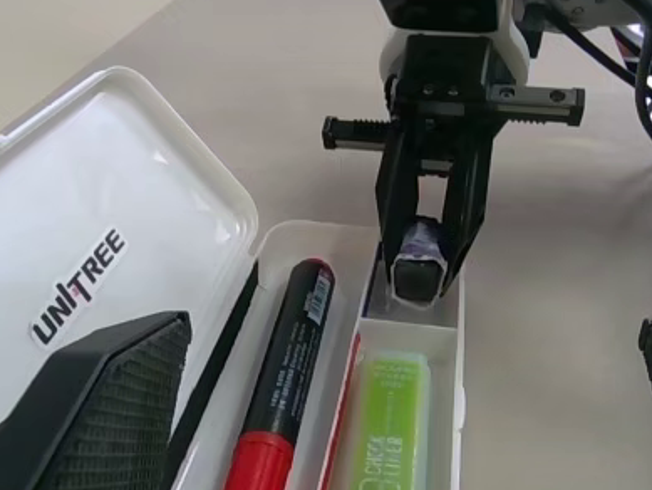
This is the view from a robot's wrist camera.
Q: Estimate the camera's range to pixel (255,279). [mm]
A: The z-distance from the camera to pixel (255,279) is 271 mm.
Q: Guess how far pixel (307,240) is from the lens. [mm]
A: Pixel (307,240) is at a depth of 303 mm.
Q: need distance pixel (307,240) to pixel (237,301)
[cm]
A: Pixel (307,240) and pixel (237,301) are 6.0 cm apart.
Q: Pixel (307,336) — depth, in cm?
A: Seen from the camera, pixel (307,336) lies at a depth of 23.8 cm.
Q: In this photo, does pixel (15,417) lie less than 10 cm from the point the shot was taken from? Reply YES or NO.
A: YES.
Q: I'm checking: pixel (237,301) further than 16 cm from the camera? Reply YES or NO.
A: YES.
